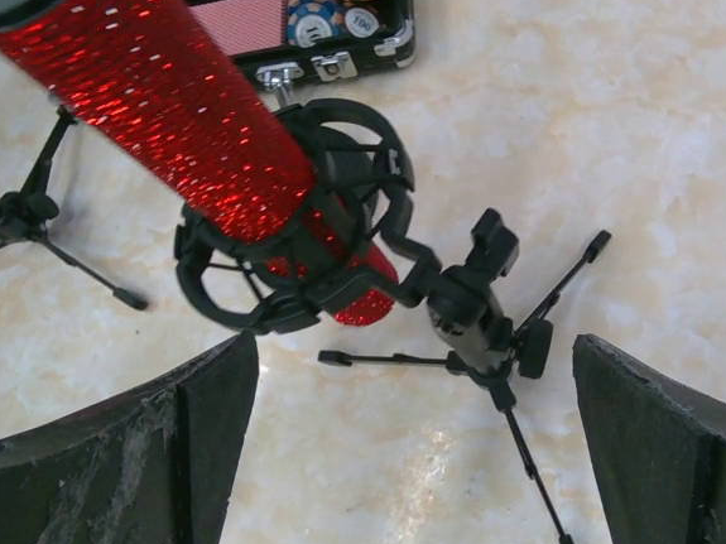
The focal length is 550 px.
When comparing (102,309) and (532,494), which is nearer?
(532,494)

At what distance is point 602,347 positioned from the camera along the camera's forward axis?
0.401ft

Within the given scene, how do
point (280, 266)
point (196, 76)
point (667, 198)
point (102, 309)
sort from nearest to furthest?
point (196, 76) → point (280, 266) → point (667, 198) → point (102, 309)

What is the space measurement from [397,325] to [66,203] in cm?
30.3

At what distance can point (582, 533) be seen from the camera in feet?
0.954

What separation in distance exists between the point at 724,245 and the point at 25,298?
0.507m

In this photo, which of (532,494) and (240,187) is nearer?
(240,187)

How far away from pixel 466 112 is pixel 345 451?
0.250m

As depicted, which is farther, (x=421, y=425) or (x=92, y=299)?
(x=92, y=299)

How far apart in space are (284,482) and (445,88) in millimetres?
298

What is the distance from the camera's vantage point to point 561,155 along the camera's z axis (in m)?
0.363

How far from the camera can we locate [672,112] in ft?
1.144

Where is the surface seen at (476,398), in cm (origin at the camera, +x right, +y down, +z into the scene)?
(7.0, 7.8, 33.1)

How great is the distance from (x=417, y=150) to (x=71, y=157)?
30.2 cm

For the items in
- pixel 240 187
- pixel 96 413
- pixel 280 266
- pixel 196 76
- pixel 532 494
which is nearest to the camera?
pixel 96 413

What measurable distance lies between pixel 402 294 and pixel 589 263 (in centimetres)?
21.4

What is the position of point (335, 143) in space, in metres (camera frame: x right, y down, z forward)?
(-0.009, -0.044, 0.189)

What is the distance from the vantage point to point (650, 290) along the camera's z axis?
31.8 centimetres

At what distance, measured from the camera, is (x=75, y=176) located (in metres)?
0.485

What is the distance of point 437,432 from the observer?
13.06 inches

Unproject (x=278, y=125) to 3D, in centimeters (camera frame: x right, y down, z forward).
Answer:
(-2.5, -4.5, 17.1)

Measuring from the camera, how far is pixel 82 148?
19.37 inches

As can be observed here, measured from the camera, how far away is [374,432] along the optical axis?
1.127 ft
